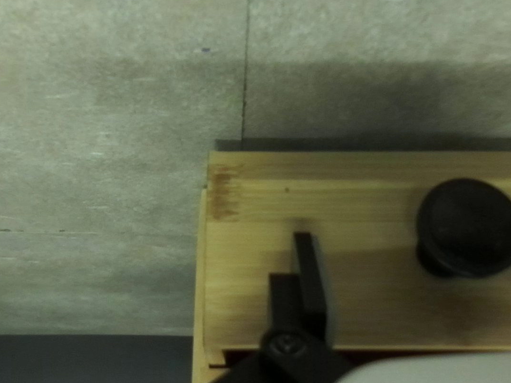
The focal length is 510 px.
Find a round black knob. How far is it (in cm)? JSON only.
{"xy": [470, 226], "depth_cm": 16.0}
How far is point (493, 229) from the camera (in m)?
0.159
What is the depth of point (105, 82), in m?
0.162
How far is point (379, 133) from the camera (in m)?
0.189
